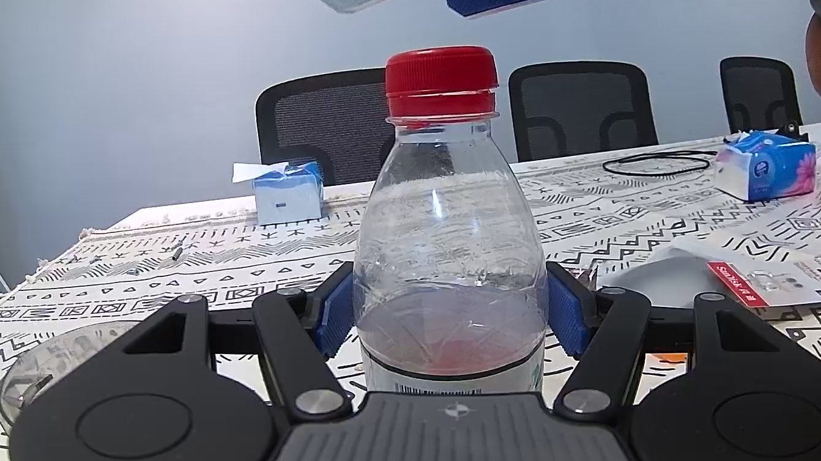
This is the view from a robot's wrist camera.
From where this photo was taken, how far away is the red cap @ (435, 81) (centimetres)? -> about 10.8 cm
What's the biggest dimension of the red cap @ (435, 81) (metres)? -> about 0.028 m
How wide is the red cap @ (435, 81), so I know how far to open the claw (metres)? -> about 0.017 m
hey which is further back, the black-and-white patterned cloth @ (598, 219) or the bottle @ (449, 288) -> the black-and-white patterned cloth
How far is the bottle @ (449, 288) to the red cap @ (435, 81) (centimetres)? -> about 5.0 cm
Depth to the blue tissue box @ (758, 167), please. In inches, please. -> about 19.2 in
